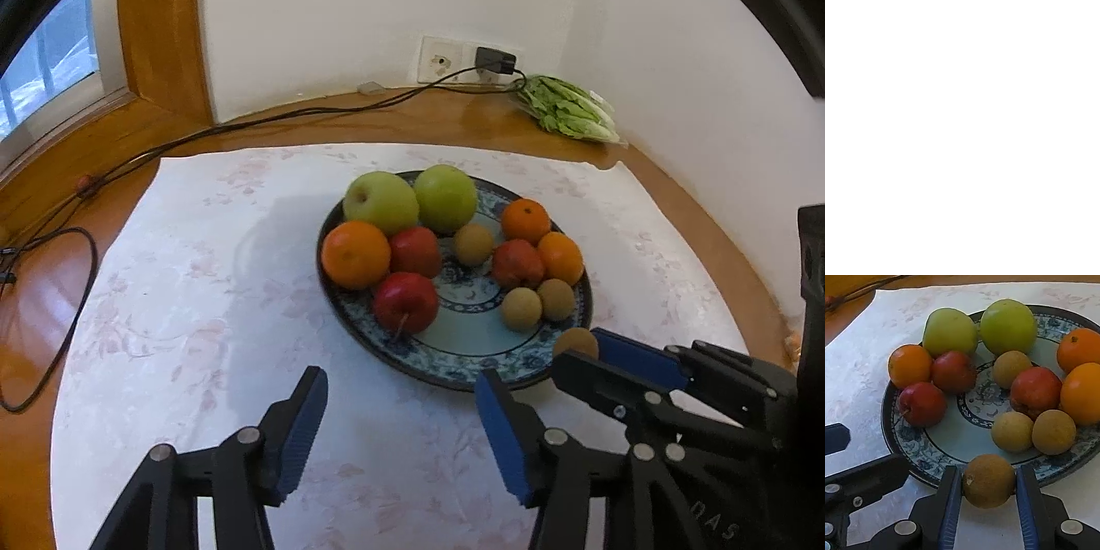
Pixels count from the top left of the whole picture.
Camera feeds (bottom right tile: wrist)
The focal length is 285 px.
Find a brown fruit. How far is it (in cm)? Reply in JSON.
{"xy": [988, 481], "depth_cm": 11.4}
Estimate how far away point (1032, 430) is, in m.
0.156
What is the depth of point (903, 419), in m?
0.199
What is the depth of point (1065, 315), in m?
0.226
